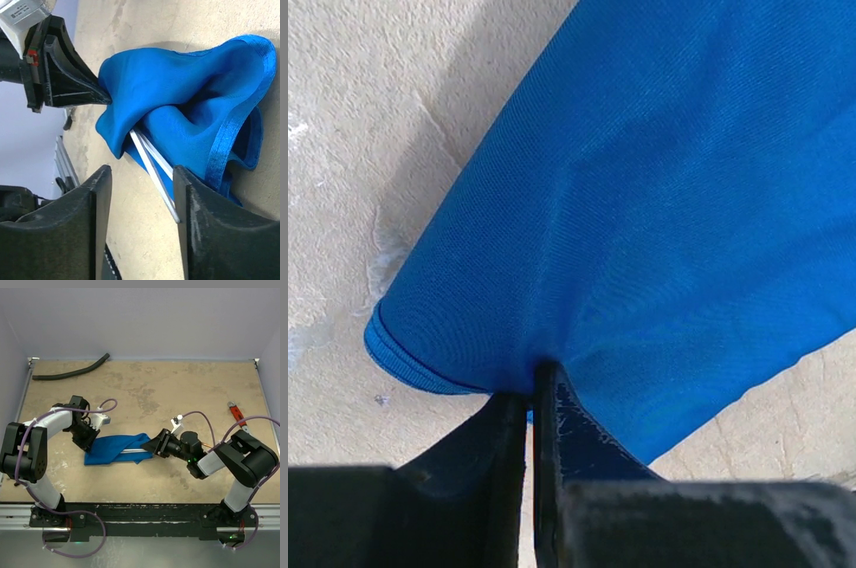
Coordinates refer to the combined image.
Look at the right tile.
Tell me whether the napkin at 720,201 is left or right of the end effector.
right

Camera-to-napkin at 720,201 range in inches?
4.2

